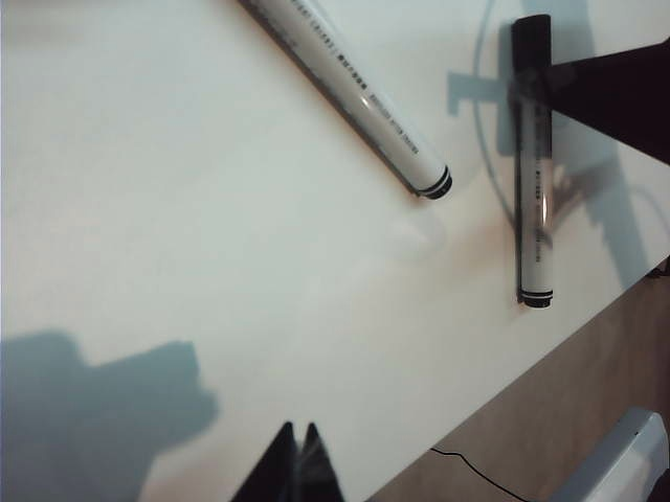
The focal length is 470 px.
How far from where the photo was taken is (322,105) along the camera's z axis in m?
0.17

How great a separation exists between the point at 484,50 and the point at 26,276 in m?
0.21

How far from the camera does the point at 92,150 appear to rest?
0.397ft

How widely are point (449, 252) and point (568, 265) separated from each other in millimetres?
125

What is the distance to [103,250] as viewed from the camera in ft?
0.41

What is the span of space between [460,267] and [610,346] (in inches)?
62.62

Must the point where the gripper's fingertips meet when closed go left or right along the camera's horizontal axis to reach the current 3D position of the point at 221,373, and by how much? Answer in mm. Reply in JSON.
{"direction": "left", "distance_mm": 29}

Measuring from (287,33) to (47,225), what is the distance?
8.8cm

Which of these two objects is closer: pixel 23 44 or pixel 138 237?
pixel 23 44

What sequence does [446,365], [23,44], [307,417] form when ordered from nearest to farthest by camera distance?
[23,44], [307,417], [446,365]

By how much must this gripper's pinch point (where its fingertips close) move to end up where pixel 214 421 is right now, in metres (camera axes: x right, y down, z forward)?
(-0.031, 0.015, 0.055)

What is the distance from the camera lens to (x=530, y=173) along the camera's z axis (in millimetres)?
240

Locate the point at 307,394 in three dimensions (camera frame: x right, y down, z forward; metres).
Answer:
(-0.013, 0.052, 0.173)

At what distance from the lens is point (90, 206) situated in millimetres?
122

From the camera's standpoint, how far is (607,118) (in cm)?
20.7

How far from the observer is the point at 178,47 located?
0.435 feet

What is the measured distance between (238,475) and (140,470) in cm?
3.3

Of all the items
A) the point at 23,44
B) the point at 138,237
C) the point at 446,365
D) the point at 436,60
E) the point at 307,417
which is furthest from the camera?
the point at 446,365

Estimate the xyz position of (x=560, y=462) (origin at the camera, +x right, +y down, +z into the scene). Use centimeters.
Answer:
(62.6, 61.0, 138.1)

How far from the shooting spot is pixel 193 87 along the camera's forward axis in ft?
0.45

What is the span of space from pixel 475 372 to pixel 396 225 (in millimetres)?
99

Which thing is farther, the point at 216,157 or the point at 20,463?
the point at 216,157

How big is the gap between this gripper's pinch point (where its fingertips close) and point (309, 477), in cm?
1.5

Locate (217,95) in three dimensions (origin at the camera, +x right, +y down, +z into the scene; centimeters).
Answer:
(-3.7, -4.6, 14.1)

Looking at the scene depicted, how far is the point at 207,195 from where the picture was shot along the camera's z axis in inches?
5.58

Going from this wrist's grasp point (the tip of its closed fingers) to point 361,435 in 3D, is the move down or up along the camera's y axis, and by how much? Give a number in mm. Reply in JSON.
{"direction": "down", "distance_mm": 37}

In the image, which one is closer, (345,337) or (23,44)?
(23,44)
